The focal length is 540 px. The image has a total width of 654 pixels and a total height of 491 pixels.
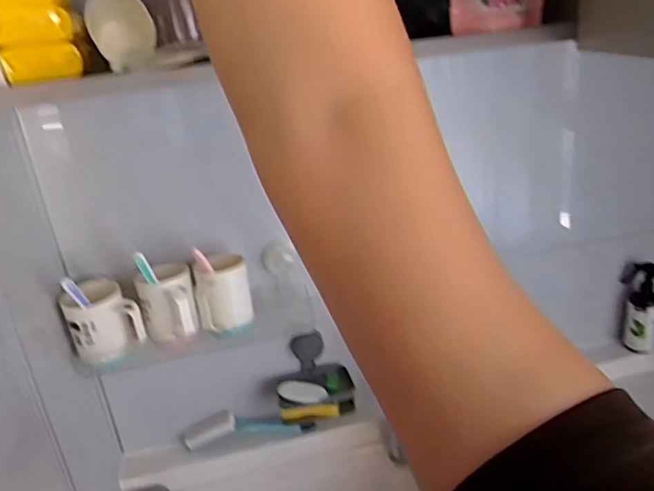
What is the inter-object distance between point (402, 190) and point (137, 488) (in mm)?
917

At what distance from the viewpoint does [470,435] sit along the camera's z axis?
0.204 meters

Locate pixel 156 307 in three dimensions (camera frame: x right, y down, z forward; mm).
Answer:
(-255, 93, 805)

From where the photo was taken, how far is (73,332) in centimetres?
77.4

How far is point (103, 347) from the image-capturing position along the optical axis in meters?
0.776

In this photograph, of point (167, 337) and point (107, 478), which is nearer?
point (167, 337)

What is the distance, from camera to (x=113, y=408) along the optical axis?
0.957 m

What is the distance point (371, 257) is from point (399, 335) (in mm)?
33

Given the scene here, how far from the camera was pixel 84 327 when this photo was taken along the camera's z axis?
76.5 cm

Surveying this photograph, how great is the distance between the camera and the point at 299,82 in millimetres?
223

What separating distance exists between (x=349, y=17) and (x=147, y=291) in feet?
2.168

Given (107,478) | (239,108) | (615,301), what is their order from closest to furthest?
(239,108) → (107,478) → (615,301)

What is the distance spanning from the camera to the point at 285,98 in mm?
226

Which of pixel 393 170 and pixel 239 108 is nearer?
pixel 393 170

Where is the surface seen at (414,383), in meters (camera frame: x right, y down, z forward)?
(0.035, 0.054, 0.211)

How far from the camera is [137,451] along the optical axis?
0.952 m

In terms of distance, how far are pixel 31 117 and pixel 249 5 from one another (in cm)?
66.4

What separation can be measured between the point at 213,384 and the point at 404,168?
2.789 feet

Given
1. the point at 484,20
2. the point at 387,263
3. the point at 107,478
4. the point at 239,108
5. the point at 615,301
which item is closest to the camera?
the point at 387,263

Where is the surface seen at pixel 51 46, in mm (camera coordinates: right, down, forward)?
(-251, -181, 490)

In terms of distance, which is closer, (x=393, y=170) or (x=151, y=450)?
(x=393, y=170)

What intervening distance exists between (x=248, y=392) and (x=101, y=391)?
25.4 centimetres

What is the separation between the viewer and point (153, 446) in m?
0.961
